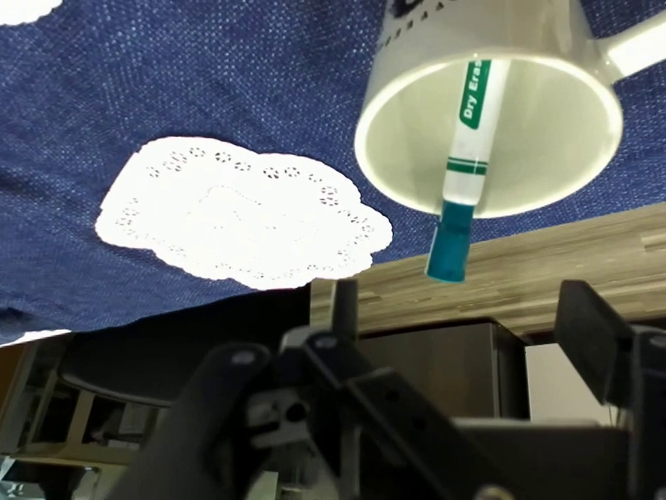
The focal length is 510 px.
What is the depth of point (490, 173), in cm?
22.6
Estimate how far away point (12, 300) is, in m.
0.607
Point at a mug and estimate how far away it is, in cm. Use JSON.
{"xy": [561, 122], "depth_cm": 19.6}
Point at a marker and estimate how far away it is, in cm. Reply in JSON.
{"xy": [487, 71], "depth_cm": 19.8}
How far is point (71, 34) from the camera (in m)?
0.254
